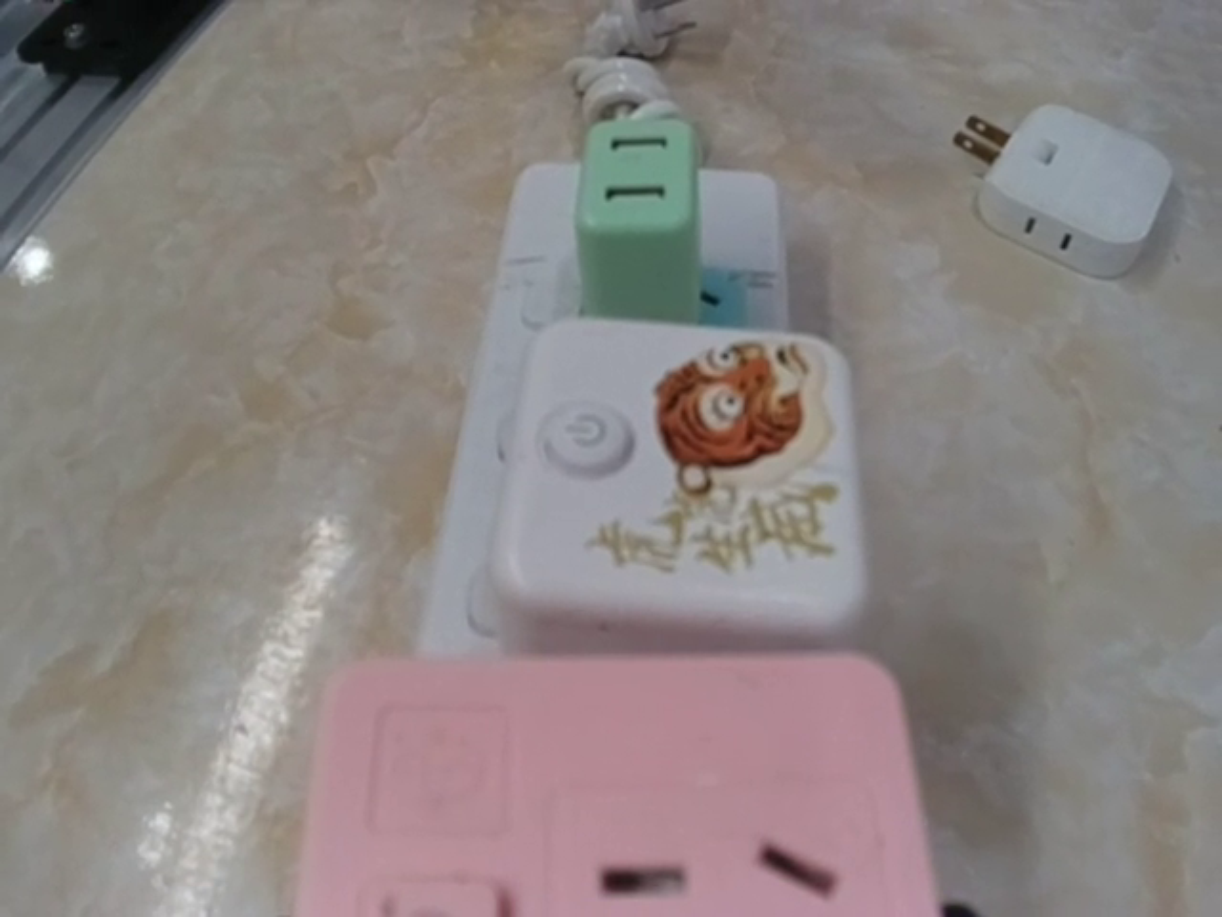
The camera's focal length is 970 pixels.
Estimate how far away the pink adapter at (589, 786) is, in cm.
9.4
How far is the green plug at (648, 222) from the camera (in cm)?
20.2
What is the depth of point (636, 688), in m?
0.096
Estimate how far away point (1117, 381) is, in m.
0.268
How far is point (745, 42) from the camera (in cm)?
37.1
